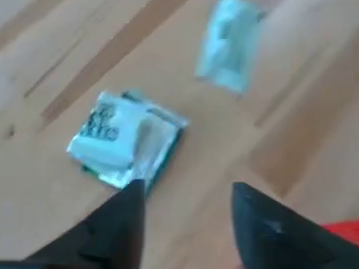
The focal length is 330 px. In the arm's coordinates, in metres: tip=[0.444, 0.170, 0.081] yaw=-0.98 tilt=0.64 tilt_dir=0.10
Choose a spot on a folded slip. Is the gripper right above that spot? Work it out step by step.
Folded slip: at (124, 139)
Going straight down, the gripper lands at: (137, 203)
Error right in the image ≈ -0.010 m
Error up in the image ≈ 0.033 m
Image right, in the arm's axes = (cos(yaw), sin(yaw)) = (cos(-0.98), sin(-0.98)) = (0.557, -0.830)
Image up, in the arm's axes = (-sin(yaw), cos(yaw)) = (0.830, 0.557)
Move = error right × image right + error up × image up = -0.010 × (0.557, -0.830) + 0.033 × (0.830, 0.557) = (0.022, 0.027) m
Goal = tip + move = (0.444, 0.170) + (0.022, 0.027) = (0.466, 0.197) m
Length of the move = √(0.022² + 0.027²) = 0.035 m
Lined up (within 0.02 m)? 0.035 ≥ 0.02, so no
